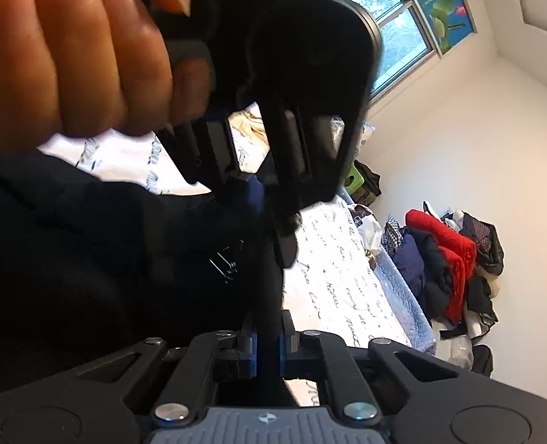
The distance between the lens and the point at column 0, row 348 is 0.09 m.
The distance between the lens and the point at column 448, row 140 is 2.54 m.
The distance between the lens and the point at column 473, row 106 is 2.47 m.
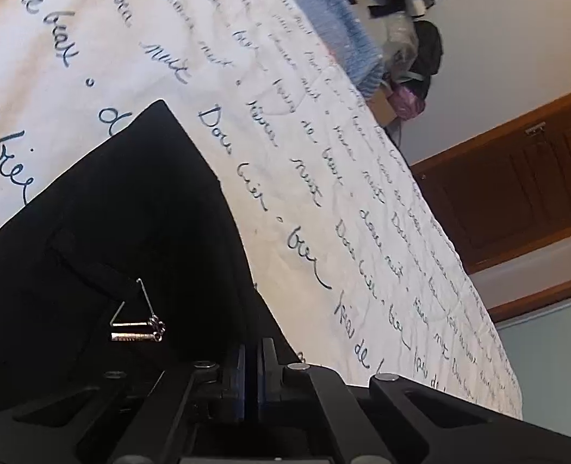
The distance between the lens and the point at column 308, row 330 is 0.27 m.
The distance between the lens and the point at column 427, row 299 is 0.47 m.
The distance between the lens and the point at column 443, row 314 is 0.49 m.
